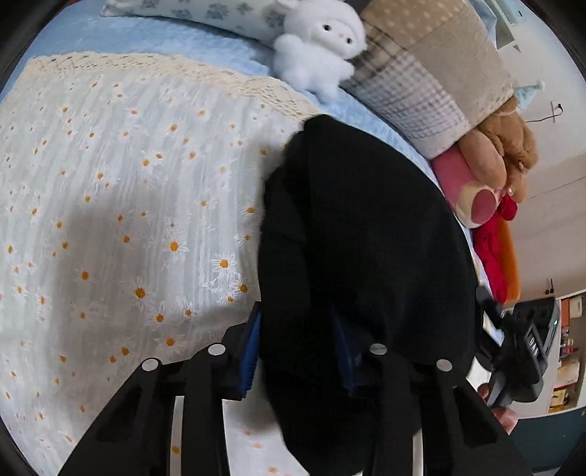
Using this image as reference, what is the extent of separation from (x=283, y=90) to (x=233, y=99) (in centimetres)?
7.7

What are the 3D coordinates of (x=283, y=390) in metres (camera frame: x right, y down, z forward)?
(-0.007, 0.085, 0.119)

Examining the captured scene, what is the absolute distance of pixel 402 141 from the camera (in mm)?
395

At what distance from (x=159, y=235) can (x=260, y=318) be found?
0.269 ft

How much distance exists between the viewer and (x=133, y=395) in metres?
0.049

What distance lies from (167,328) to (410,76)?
446 millimetres

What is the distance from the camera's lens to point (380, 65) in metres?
0.252

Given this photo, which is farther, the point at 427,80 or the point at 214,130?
the point at 427,80

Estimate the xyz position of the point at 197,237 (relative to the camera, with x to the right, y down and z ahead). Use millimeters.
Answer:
(-63, -9, 136)

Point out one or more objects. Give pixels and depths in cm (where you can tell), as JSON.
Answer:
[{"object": "daisy bedspread", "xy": [110, 183], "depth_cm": 11.1}, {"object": "pillows", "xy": [432, 73]}, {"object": "black garment", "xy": [359, 227]}, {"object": "white plush toy", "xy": [322, 48]}]

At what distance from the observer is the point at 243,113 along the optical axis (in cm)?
18.1

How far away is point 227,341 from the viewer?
0.087m

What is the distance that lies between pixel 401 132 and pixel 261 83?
1.129ft

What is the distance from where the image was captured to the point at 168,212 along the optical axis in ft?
0.431

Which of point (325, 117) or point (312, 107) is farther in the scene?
point (312, 107)

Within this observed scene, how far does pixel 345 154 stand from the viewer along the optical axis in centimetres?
14.3

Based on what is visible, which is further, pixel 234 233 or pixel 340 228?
pixel 234 233

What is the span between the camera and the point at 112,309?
9.9 cm
